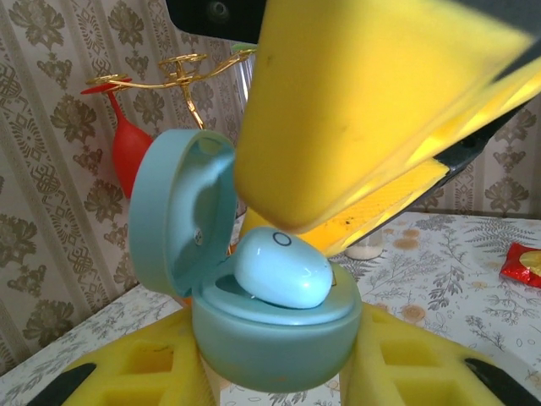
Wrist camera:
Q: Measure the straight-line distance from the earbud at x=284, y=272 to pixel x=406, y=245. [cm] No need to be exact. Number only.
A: 54
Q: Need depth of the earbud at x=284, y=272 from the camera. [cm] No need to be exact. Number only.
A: 6
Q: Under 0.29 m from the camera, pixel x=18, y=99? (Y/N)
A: N.
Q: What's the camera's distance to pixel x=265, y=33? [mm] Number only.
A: 45
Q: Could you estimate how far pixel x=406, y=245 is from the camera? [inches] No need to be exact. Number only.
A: 22
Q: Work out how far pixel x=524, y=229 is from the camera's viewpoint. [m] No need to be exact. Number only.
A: 0.53
